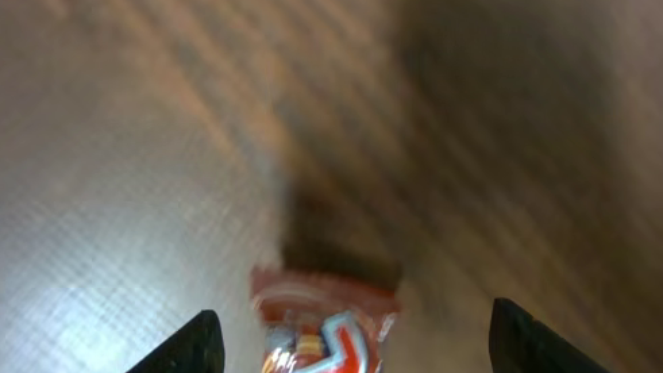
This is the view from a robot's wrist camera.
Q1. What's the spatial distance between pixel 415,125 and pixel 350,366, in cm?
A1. approx. 9.1 cm

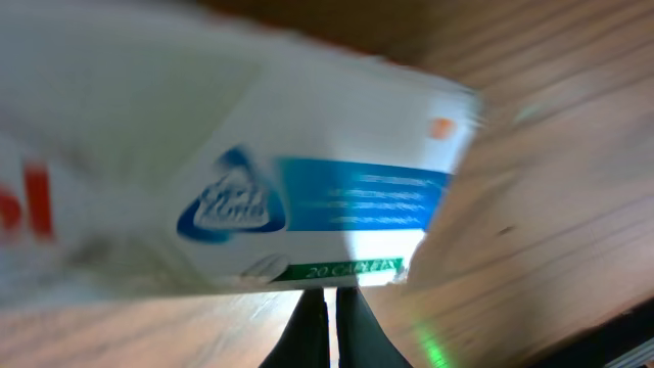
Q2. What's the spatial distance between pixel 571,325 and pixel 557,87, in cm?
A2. approx. 20.1 cm

